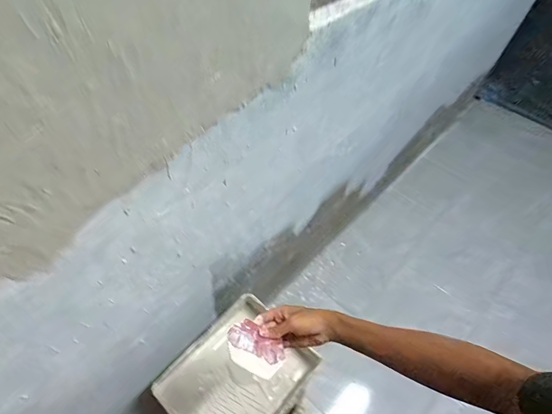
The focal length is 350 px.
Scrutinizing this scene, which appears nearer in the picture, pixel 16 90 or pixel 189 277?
pixel 16 90

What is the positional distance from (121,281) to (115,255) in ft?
0.250

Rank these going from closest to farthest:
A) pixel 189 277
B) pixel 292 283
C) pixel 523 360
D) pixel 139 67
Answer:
pixel 139 67, pixel 189 277, pixel 292 283, pixel 523 360

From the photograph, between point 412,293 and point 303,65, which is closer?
point 303,65

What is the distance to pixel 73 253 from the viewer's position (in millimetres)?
447

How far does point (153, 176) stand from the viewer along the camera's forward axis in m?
0.480

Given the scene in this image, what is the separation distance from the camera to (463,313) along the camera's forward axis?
1.535 m

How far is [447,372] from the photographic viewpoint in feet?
1.540

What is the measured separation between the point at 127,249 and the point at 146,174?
0.465 feet

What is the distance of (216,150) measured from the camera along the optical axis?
0.551m

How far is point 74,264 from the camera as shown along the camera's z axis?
1.518 ft

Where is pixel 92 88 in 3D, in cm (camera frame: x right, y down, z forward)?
(-18.4, -11.8, 33.9)

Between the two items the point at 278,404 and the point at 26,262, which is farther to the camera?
the point at 278,404

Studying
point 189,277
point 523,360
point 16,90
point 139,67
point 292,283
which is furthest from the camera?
point 523,360

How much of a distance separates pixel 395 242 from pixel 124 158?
1.511 metres

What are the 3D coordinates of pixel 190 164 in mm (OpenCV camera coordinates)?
(-132, -64, 530)

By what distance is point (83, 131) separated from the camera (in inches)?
14.01

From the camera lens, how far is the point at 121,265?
0.541 m

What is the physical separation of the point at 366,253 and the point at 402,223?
264 millimetres

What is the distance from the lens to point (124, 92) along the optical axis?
372 mm

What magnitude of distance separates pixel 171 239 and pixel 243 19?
0.363m

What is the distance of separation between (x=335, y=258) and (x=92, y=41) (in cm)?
140.9

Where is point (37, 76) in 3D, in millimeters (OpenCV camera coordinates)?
(-209, -114, 294)
